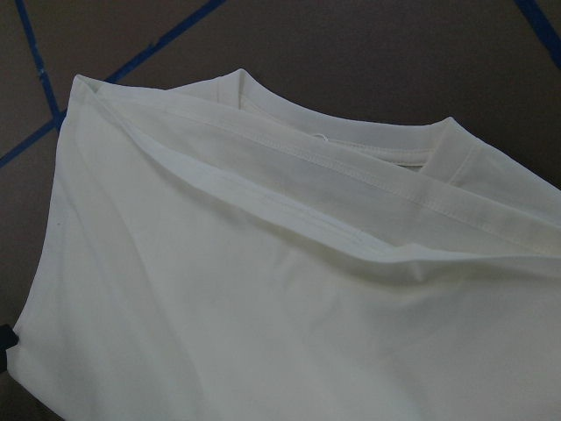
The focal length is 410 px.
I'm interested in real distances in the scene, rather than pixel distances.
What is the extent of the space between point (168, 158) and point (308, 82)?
13.2 centimetres

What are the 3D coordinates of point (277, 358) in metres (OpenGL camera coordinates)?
(-0.003, -0.108, -0.293)

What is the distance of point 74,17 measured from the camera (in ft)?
1.356

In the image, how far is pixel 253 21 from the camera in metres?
0.337

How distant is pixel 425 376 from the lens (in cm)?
25.5

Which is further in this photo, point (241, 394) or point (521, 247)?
point (241, 394)

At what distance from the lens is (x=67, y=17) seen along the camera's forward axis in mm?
417

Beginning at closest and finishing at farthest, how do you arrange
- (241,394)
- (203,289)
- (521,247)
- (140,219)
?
(521,247)
(241,394)
(203,289)
(140,219)

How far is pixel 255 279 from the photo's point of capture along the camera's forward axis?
1.013 feet

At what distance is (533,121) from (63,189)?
39.7 cm

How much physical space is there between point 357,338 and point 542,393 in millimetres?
108

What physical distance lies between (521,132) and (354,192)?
0.367 feet

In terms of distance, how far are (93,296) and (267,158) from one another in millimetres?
207

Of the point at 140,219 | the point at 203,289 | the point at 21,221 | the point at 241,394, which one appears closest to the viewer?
the point at 241,394

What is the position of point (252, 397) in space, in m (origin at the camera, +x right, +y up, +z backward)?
(-0.021, -0.136, -0.293)

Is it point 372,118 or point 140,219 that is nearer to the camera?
point 372,118

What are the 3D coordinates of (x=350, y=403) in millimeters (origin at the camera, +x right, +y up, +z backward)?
(45, -127, -265)

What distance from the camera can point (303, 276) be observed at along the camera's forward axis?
0.295 meters

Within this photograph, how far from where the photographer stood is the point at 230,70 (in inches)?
13.44

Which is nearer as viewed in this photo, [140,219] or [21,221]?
[140,219]

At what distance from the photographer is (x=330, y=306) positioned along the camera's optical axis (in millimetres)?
285

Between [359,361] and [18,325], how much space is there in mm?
340

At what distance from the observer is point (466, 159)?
25.2 cm
